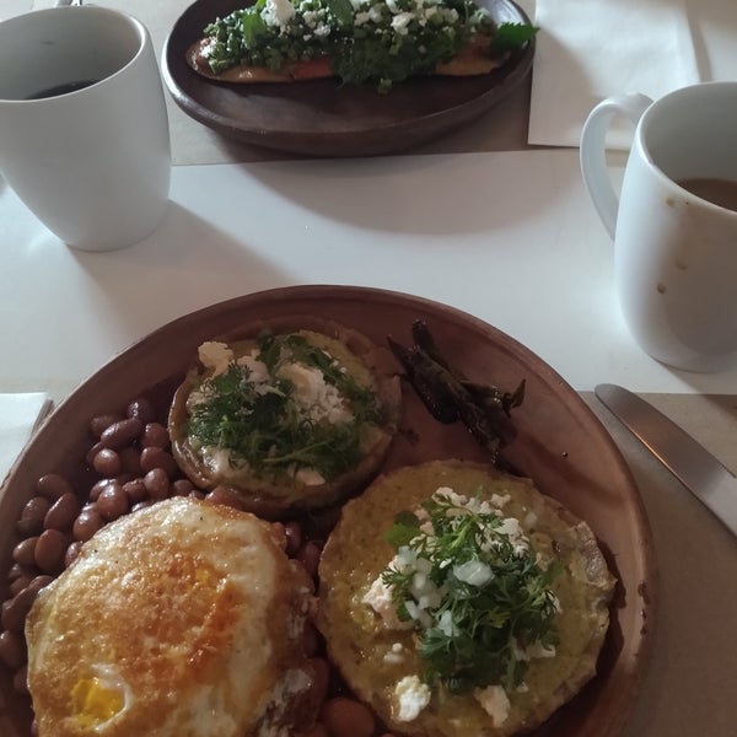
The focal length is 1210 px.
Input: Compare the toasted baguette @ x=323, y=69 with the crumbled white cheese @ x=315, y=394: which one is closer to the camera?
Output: The crumbled white cheese is in front.
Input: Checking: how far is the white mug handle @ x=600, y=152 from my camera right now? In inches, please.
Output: Approximately 20.9 in.
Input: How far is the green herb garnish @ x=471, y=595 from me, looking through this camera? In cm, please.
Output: The green herb garnish @ x=471, y=595 sits about 42.4 cm away.
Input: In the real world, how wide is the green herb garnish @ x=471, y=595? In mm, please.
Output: The green herb garnish @ x=471, y=595: about 58 mm.
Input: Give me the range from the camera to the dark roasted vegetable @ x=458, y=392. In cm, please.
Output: I'd estimate 48.8 cm.
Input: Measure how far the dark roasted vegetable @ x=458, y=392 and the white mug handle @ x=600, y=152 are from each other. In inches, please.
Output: Best guess: 5.1 in.
